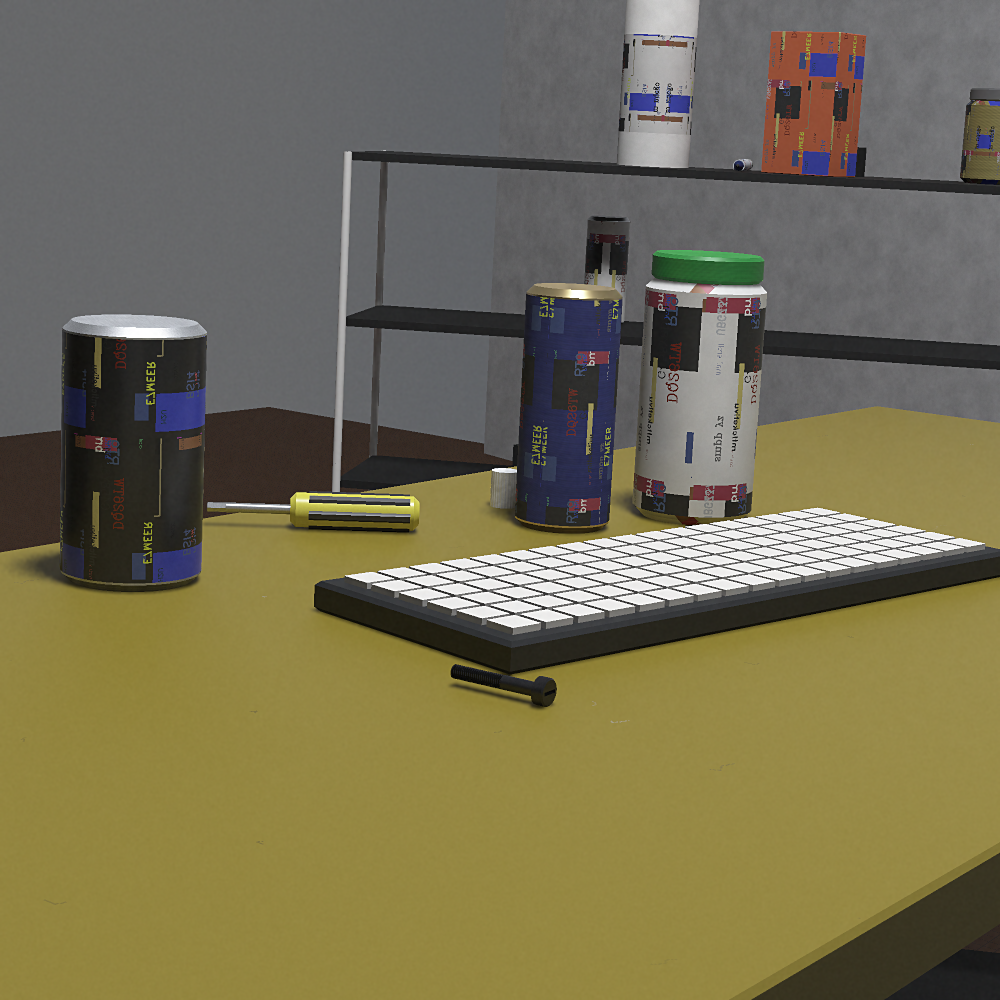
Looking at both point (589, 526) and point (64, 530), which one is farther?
point (589, 526)

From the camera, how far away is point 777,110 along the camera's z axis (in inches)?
95.37

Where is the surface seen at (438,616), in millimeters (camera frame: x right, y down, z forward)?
(-26, 49, 867)

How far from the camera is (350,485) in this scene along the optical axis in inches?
99.24

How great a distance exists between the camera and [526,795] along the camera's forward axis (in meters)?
0.69

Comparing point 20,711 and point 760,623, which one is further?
point 760,623

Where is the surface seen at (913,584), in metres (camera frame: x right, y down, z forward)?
(0.205, 0.042, 1.015)

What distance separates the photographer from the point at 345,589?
90.8 cm

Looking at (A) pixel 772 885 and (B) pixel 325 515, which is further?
(B) pixel 325 515

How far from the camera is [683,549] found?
1016 millimetres

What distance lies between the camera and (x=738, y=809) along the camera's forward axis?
682 millimetres

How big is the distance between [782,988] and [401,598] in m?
0.37

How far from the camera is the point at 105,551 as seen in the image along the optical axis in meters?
0.93

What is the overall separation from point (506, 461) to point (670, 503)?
5283 mm

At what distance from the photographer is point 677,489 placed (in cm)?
116.1

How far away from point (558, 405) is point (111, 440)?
0.28 m

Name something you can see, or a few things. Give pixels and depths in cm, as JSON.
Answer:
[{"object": "cap", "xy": [503, 488], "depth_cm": 118.9}, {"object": "can", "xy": [568, 407], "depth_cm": 111.0}]

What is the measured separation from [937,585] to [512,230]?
542.4cm
